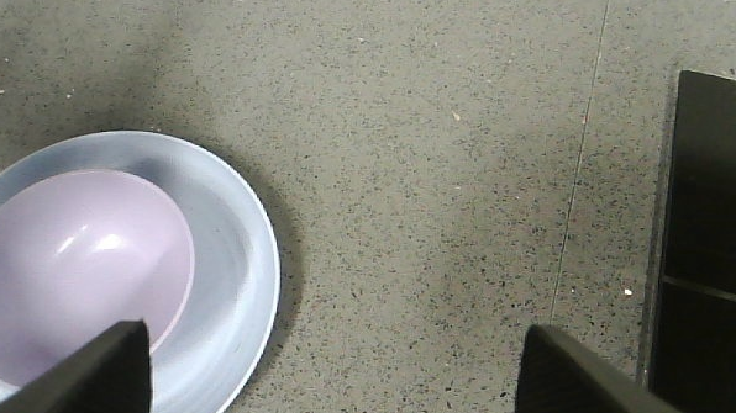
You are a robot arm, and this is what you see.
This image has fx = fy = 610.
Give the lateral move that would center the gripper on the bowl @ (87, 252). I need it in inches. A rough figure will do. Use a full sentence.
The lateral offset of the bowl @ (87, 252) from the gripper fingertips is 7in to the left.
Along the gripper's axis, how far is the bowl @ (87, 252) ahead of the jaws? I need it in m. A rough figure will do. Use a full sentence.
Looking down the gripper's axis, the fingertips are behind the bowl @ (87, 252) by 0.27m.
